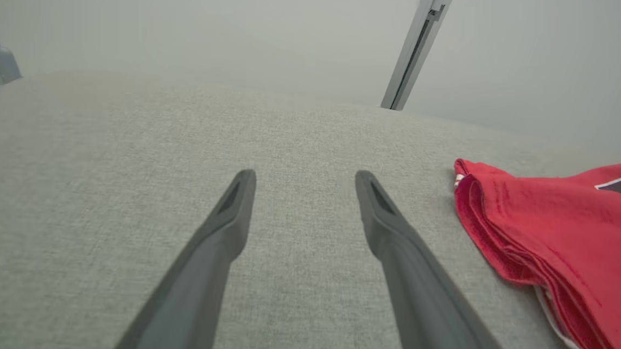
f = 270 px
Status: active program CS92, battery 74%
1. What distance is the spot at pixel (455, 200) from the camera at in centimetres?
about 23.2 cm
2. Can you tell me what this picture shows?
Two grey gripper fingers reach over a plain grey fabric-like surface, with a folded red cloth item on the right and a metal post near a pale wall behind.
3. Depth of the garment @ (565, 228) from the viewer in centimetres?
about 20.4 cm
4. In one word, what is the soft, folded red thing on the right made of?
Fabric
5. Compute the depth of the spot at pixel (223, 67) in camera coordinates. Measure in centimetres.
about 65.3 cm
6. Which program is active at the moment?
CS92
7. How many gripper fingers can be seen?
Two fingers
